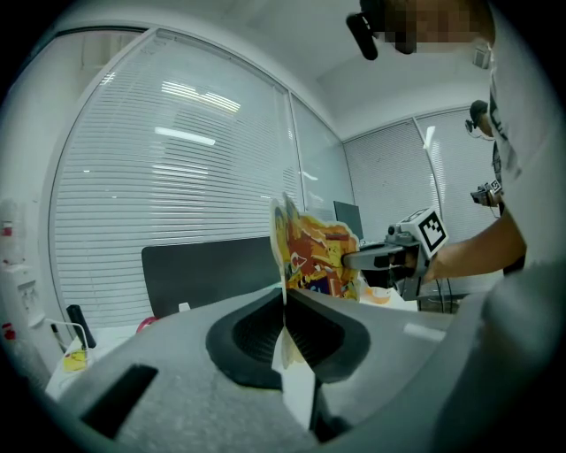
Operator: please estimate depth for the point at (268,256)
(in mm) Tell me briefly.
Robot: The depth of the point at (268,256) is 618 mm.
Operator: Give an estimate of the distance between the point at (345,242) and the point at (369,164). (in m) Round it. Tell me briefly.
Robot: The distance of the point at (345,242) from the point at (369,164) is about 2.09 m.
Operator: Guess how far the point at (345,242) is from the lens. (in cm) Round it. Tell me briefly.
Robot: The point at (345,242) is at a depth of 22 cm.
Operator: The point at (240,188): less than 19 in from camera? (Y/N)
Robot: N
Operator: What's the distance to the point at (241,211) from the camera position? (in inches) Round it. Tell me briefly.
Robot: Measured from the camera, the point at (241,211) is 23 in away.
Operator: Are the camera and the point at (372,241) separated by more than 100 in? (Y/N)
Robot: N
